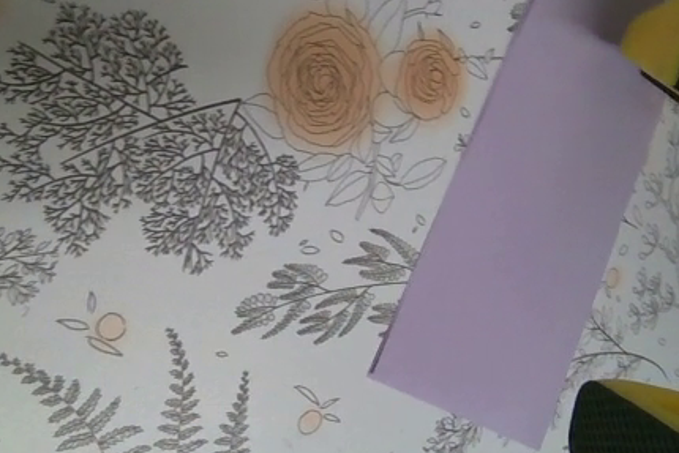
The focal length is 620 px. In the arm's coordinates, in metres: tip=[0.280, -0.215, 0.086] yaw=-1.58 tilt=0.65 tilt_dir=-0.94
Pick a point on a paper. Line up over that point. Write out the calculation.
Paper: at (532, 229)
Going straight down, the gripper lands at: (119, 305)
Offset right in the image ~ 0.161 m
Offset up in the image ~ 0.005 m
Image right, in the arm's axes = (cos(yaw), sin(yaw)) = (cos(-1.58), sin(-1.58)) = (-0.009, -1.000)
Image up, in the arm's axes = (-sin(yaw), cos(yaw)) = (1.000, -0.009)
Move = offset right * image right + offset up * image up = 0.161 * (-0.009, -1.000) + 0.005 * (1.000, -0.009) = (0.004, -0.161) m
New position = tip + move = (0.280, -0.215) + (0.004, -0.161) = (0.284, -0.376) m
Distance to move = sqrt(0.004**2 + (-0.161)**2) = 0.161 m
Already lined up (within 0.02 m)? 0.161 >= 0.02, so no
